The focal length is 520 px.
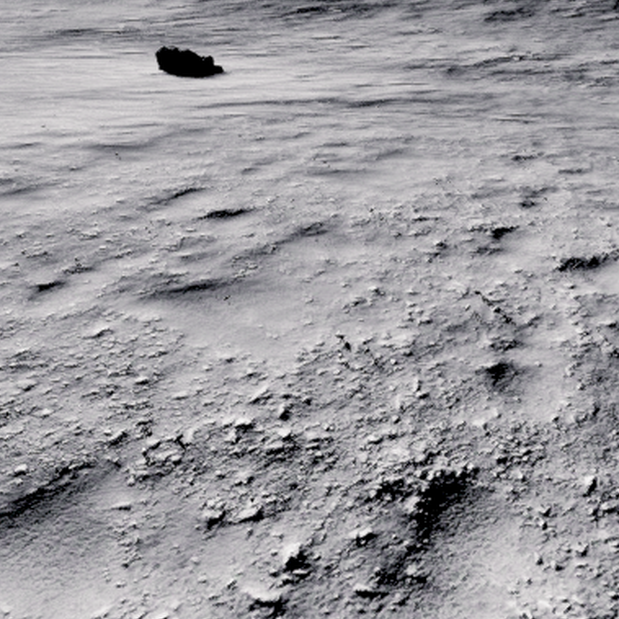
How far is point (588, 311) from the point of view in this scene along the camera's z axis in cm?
453

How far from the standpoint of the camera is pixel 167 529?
8.69 ft

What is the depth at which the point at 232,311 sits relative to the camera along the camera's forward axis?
182 inches

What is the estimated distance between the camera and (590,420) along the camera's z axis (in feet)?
10.8

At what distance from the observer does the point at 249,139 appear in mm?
10414

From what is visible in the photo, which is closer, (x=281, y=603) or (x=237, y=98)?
(x=281, y=603)

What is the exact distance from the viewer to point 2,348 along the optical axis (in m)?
4.22

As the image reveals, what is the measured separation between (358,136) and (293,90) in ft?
21.9

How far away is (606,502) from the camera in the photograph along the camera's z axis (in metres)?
2.72

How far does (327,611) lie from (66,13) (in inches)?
1726

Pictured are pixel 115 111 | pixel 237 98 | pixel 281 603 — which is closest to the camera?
pixel 281 603

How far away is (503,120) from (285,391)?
1181cm

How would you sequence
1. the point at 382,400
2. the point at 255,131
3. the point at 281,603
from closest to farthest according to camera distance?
the point at 281,603, the point at 382,400, the point at 255,131

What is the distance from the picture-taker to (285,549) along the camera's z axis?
8.27ft

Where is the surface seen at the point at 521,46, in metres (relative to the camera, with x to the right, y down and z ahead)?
(10.15, -12.20, 26.15)

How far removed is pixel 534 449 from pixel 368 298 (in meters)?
2.14

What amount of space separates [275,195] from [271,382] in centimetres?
414

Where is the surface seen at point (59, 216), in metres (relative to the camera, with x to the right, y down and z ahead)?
(-2.97, -1.06, 6.72)

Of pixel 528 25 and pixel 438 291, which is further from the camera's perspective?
pixel 528 25

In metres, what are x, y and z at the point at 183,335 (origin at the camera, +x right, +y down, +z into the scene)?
(-1.00, 0.24, 4.29)

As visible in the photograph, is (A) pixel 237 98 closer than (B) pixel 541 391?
No

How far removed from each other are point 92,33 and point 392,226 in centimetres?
3077

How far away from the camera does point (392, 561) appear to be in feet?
8.02
